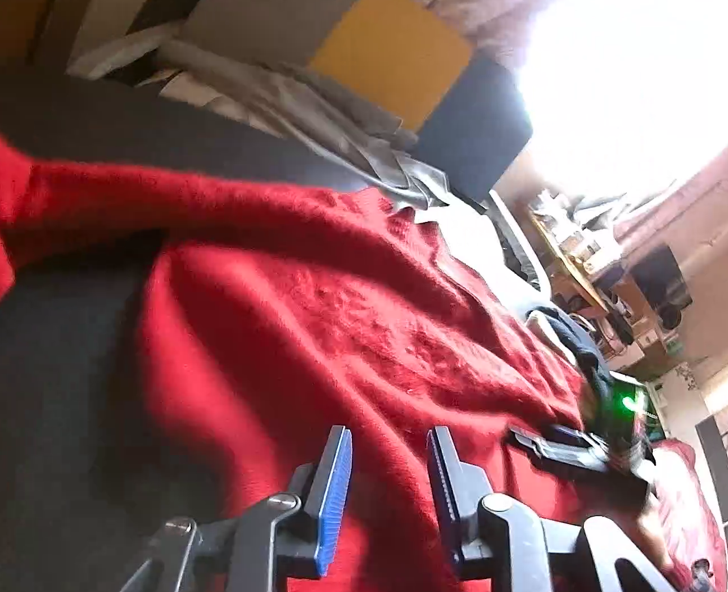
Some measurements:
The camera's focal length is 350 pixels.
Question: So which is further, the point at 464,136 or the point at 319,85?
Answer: point at 464,136

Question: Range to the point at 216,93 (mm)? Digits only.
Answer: 657

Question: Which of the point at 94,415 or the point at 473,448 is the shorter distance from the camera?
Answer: point at 94,415

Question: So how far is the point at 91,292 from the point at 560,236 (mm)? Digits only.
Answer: 1627

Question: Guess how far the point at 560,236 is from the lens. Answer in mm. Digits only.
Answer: 1385

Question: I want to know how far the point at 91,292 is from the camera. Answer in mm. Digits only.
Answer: 224

